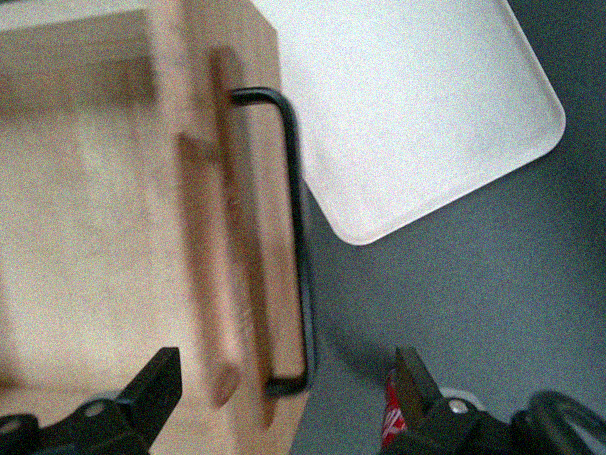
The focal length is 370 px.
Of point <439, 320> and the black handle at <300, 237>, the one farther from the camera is point <439, 320>.
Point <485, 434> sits 9 cm from the camera.
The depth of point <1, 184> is 31 cm.
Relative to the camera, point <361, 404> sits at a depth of 50 cm.
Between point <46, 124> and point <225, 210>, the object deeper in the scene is point <46, 124>.
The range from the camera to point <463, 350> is 45 cm.
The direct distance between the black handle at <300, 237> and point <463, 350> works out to 35 cm.
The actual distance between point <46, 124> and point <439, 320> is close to 45 cm.
